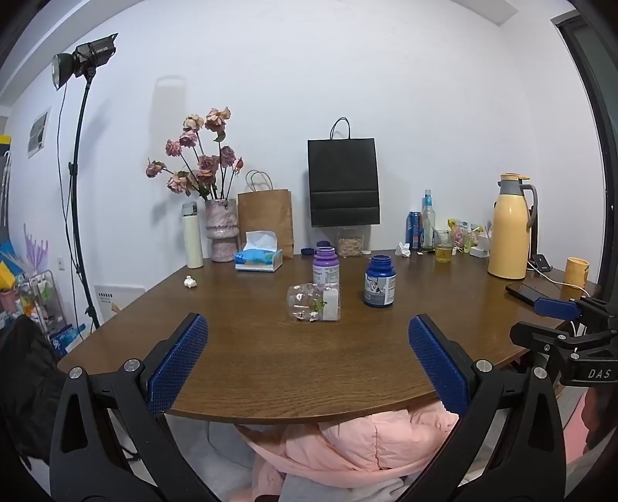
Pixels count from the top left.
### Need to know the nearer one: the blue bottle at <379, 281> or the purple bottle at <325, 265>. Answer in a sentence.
The blue bottle sits closer.

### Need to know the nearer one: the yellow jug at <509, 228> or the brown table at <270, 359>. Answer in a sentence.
The brown table sits closer.

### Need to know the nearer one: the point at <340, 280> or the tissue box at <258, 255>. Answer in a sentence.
The point at <340, 280> sits closer.

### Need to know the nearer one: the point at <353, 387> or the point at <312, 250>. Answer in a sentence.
The point at <353, 387> sits closer.

